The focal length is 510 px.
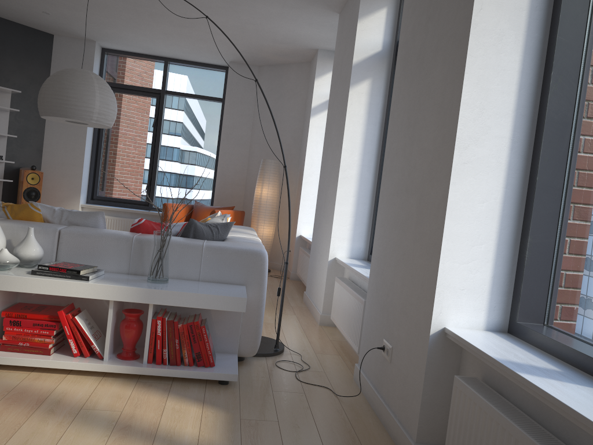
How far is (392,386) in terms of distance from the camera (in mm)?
2502

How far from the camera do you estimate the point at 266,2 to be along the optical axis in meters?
5.20

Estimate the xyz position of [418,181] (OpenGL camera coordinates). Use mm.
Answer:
(588, 196, -2466)

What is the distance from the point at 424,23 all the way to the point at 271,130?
16.7 feet

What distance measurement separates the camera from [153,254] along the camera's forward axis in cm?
286

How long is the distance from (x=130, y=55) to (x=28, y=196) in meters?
2.63

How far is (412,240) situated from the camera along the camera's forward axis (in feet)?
8.10

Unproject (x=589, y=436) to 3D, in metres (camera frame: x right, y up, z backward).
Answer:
(0.79, -0.58, -1.39)

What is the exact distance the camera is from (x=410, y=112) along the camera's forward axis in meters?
2.71

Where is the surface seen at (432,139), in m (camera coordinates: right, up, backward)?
(0.62, 0.38, -2.35)

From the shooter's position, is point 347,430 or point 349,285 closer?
point 347,430

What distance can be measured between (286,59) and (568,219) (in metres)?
5.85

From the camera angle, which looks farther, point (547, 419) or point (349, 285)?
point (349, 285)

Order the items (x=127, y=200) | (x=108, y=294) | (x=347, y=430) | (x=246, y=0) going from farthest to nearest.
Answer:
(x=127, y=200)
(x=246, y=0)
(x=108, y=294)
(x=347, y=430)

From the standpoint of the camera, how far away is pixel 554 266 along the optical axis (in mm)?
2114

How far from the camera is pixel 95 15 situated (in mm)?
6306

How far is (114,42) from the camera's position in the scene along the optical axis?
748 centimetres

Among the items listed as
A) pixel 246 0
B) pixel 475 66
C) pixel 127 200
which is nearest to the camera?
pixel 475 66

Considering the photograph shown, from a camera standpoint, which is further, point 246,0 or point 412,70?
point 246,0

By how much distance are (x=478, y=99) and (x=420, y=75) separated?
0.58m

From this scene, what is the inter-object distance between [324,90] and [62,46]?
3946mm

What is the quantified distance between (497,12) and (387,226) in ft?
3.99

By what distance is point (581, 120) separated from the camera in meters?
2.05
